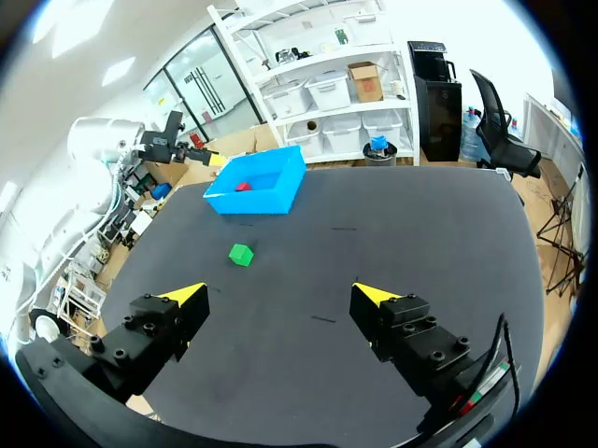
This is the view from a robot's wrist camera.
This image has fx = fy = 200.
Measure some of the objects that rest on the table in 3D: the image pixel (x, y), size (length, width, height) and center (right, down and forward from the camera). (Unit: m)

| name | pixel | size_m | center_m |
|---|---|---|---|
| green cube | [242, 255] | [0.036, 0.034, 0.026] | [-0.106, 0.063, 0.361] |

